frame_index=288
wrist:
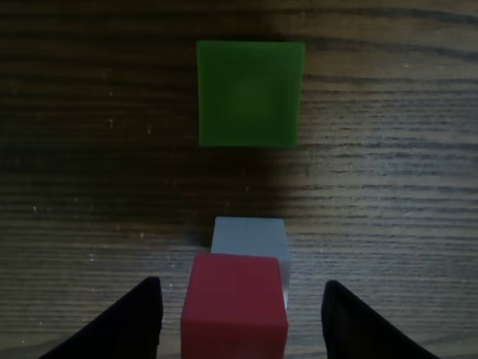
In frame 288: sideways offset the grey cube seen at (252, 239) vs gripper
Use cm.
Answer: 0.4 centimetres right
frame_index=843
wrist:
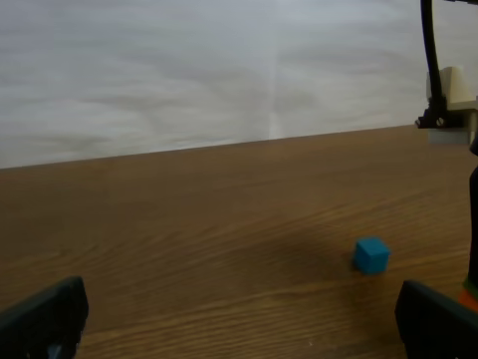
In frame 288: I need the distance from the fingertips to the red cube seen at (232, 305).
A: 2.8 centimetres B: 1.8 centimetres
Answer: B
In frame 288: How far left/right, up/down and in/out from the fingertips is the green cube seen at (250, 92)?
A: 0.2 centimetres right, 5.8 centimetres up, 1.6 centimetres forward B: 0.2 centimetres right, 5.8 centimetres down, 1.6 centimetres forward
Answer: A
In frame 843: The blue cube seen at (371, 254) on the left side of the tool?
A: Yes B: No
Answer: B
